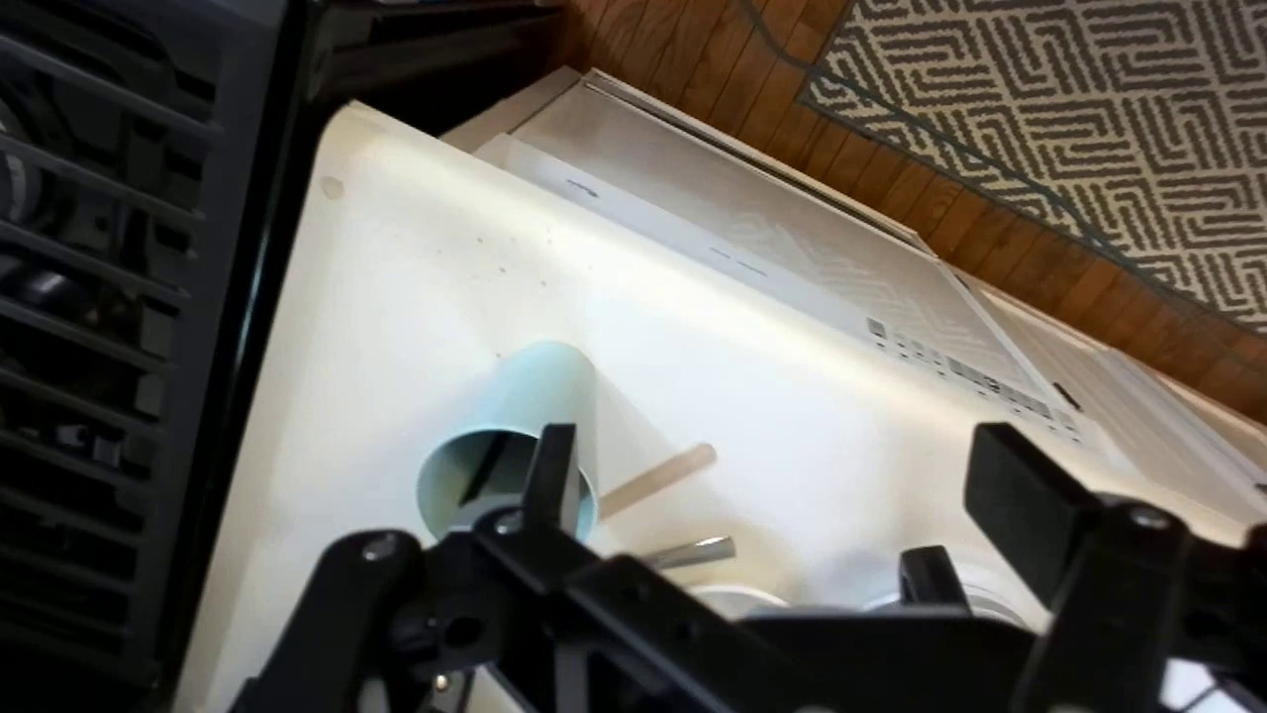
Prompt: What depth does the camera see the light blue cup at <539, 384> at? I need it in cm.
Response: about 38cm

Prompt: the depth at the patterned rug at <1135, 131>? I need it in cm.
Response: about 123cm

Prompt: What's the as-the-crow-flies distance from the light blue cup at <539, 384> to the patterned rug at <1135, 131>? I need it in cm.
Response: about 130cm

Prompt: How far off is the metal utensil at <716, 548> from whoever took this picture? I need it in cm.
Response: about 51cm

